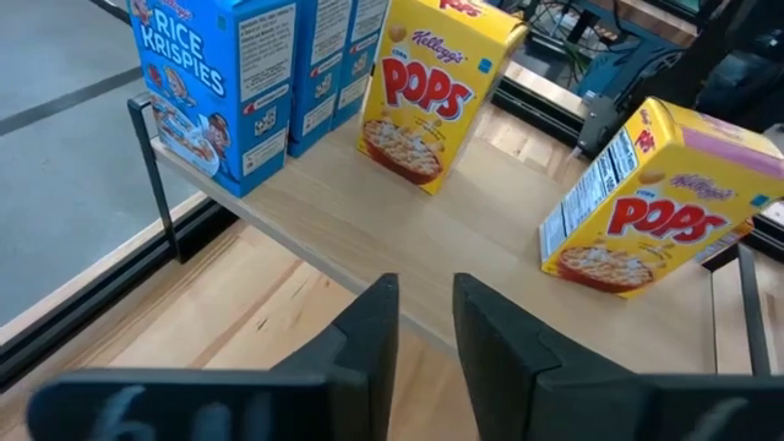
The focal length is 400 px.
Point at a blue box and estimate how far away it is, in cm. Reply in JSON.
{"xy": [216, 44], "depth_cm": 18.0}
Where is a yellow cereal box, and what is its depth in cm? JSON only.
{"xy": [684, 175], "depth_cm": 20.8}
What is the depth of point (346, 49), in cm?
25.9
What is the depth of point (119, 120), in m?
1.566
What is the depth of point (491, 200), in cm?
31.6
